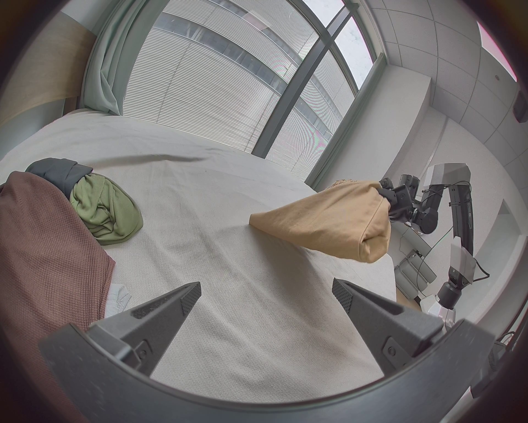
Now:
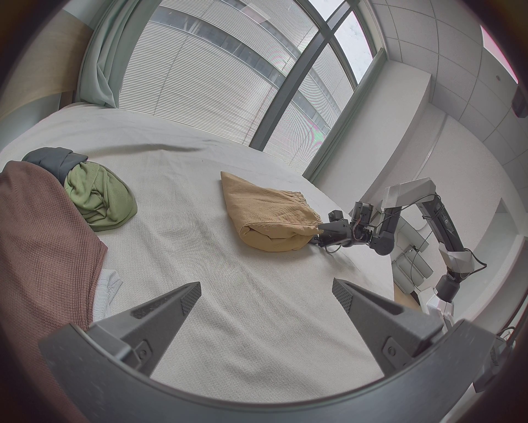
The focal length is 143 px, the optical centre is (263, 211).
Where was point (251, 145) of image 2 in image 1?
[253, 152]
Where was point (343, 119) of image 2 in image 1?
[344, 126]
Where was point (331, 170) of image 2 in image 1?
[333, 177]
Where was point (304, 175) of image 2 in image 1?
[306, 182]
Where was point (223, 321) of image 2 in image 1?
[228, 333]
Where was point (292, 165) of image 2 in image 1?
[294, 171]
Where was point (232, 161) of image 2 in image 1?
[235, 170]
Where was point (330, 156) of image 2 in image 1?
[332, 163]
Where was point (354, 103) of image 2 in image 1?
[355, 108]
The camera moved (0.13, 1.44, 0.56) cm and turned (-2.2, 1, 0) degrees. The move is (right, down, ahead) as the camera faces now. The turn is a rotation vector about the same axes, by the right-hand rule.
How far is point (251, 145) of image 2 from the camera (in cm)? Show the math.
In image 1: (253, 152)
Lens distortion: small
Corrected for the turn = (253, 152) rotated by (2.2, -1, 0) degrees = (250, 145)
Disparity in x = 250 - 251 = -1 px, too small to triangulate
Estimated depth ≈ 141.2 cm
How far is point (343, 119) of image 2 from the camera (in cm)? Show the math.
In image 1: (344, 126)
Lens distortion: too large to triangulate
Estimated depth ≈ 159.9 cm
